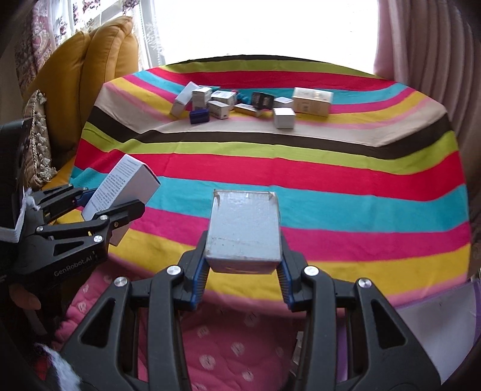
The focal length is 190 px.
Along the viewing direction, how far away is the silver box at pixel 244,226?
10.1cm
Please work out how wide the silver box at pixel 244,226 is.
4.0cm
